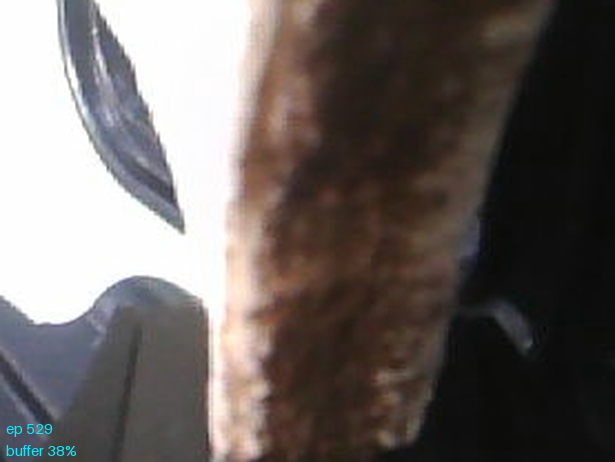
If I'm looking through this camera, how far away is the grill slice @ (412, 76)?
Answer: About 6.8 centimeters.
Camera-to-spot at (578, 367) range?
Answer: About 11.6 centimeters.
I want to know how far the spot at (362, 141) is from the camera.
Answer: About 7.0 centimeters.
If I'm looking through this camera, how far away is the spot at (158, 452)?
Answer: About 9.0 centimeters.
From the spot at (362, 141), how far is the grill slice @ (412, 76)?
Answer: About 0.5 centimeters.
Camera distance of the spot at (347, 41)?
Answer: About 6.6 centimeters.
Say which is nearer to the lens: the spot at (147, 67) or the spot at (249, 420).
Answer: The spot at (249, 420).
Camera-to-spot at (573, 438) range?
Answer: About 9.2 centimeters.
